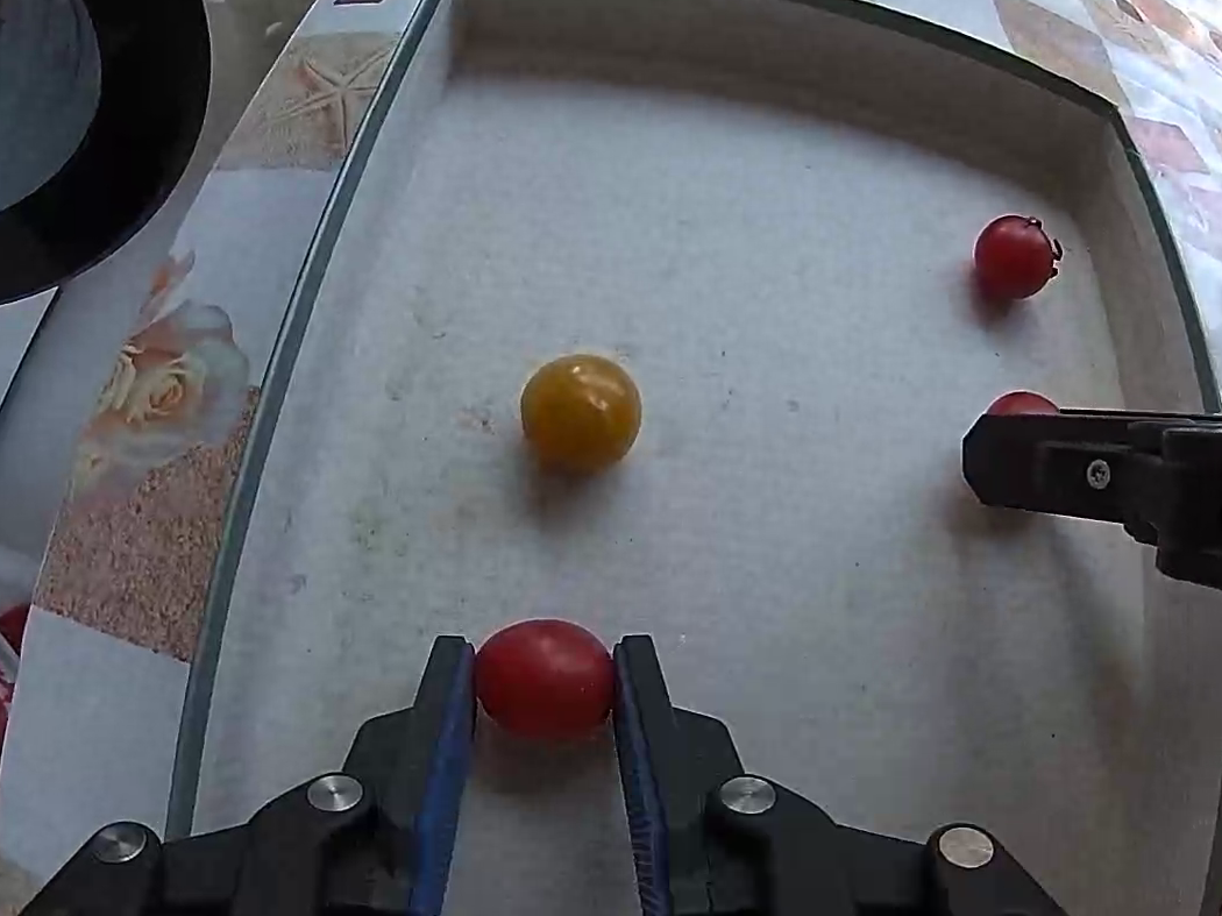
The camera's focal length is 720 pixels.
Ignore everything else; how wide is the yellow tomato near (x=581, y=412)?
=> It's about 2.3 cm across.
Could you check which is nearer to the camera, the yellow tomato near (x=581, y=412) or the shallow white tray?
=> It's the yellow tomato.
Report the depth value at the red cherry tomato near (x=542, y=676).
=> About 11.4 cm.
